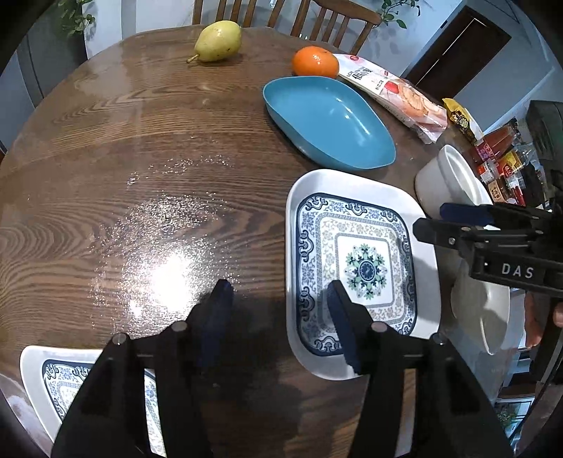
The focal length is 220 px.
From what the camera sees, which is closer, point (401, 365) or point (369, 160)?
point (401, 365)

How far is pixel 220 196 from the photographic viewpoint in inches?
5.72

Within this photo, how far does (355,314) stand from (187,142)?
6.61 inches

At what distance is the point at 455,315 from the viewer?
17.8cm

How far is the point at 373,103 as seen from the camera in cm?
27.2

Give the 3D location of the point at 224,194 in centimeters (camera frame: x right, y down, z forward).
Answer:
(-4.1, -2.6, 14.7)

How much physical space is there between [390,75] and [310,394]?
46.4 centimetres

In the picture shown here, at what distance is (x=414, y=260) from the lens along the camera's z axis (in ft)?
0.577

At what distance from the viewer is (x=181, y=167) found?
0.470 feet

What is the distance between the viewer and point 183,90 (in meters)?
0.172

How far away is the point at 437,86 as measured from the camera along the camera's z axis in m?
2.032

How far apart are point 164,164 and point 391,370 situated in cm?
18.0

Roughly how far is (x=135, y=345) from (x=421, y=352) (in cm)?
11.8

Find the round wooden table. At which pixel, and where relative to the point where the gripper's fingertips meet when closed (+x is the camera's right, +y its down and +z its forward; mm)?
[141,176], offset (-105, -75, 1)

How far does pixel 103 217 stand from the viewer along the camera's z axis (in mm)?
112

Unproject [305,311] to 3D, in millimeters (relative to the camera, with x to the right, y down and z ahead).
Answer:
(14, 51, 131)

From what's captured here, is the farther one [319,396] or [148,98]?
[148,98]

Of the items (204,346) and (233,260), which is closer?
(204,346)
